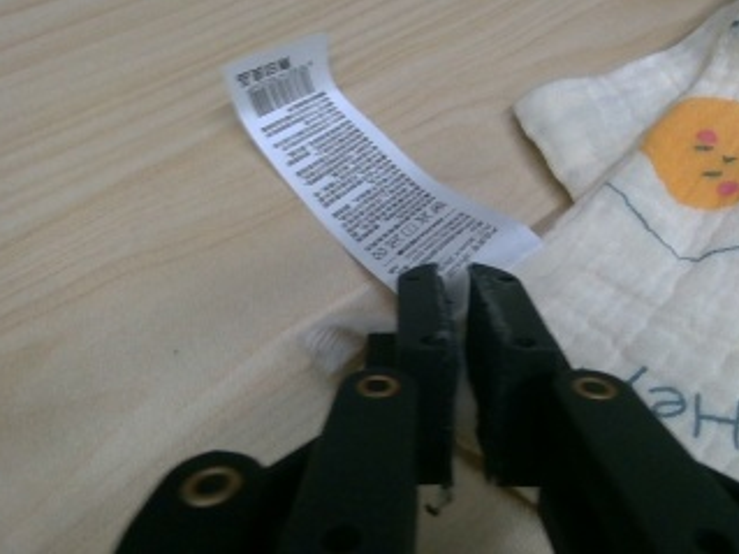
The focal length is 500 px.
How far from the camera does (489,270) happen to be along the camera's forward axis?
94 millimetres

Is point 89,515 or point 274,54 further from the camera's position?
point 274,54

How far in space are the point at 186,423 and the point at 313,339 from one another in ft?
0.105

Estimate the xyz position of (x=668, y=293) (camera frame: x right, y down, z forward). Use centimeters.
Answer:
(7.2, 0.4, 11.5)

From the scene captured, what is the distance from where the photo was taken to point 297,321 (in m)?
0.118

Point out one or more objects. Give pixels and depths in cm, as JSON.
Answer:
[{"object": "care label", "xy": [367, 172], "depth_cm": 13.4}]

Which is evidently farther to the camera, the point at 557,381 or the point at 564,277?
the point at 564,277

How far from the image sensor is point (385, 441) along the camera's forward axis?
6.1 centimetres

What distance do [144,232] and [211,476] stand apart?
0.283ft

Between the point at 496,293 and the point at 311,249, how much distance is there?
0.177ft

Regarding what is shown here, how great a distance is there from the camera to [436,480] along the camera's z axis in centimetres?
7.6

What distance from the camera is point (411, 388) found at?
7.0cm

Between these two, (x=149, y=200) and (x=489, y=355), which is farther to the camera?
(x=149, y=200)

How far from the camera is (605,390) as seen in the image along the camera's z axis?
2.68 inches

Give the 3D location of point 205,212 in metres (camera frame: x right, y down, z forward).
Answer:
(-0.042, -0.017, 0.132)

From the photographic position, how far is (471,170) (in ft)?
0.433

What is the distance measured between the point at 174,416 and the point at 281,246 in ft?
0.147

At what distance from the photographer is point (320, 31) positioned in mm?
156
